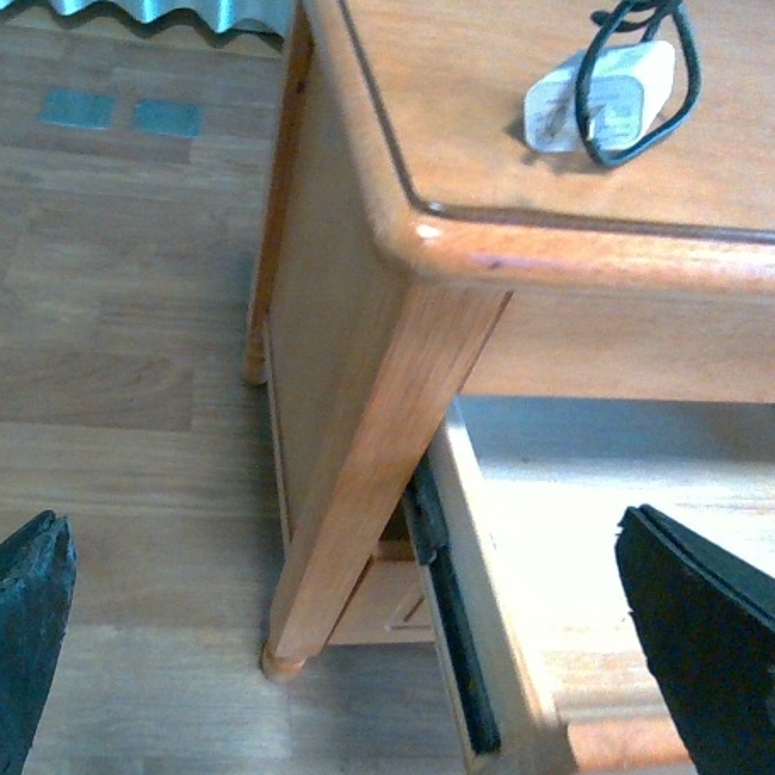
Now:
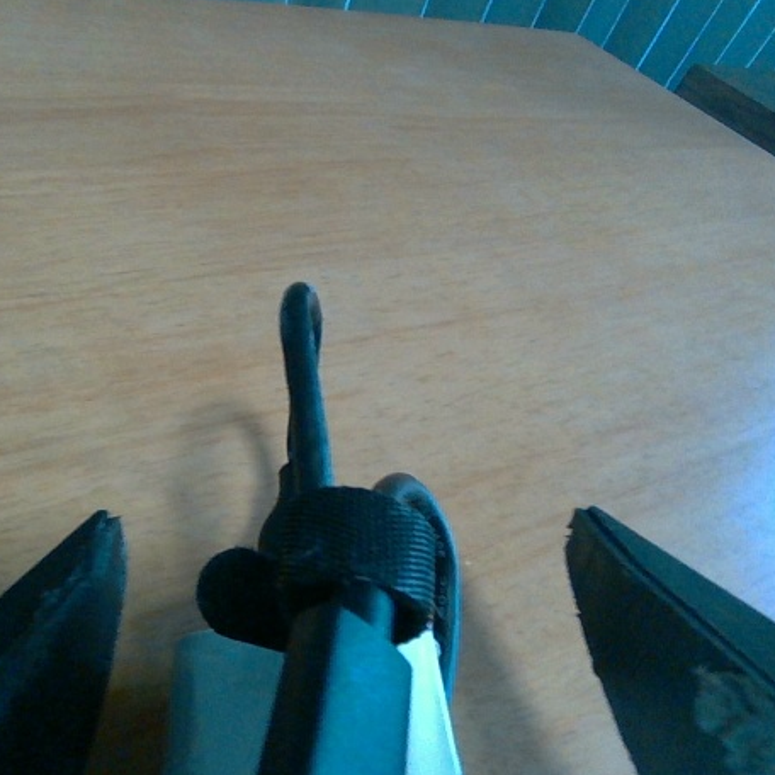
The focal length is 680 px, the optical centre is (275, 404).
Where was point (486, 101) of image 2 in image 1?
out of view
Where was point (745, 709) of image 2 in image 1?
on the gripper
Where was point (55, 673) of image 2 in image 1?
on the gripper
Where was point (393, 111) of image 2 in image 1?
out of view
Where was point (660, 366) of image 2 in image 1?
out of view
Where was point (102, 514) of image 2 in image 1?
on the gripper
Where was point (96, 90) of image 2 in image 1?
out of view
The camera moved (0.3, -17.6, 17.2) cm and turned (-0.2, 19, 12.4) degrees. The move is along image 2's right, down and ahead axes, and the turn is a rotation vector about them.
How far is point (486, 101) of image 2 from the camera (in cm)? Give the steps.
Match in image 1: out of view, so can't triangulate
Depth ≈ 35.1 cm
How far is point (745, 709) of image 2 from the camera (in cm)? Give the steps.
Match in image 1: it moves with the camera, so can't triangulate
Depth ≈ 6.8 cm
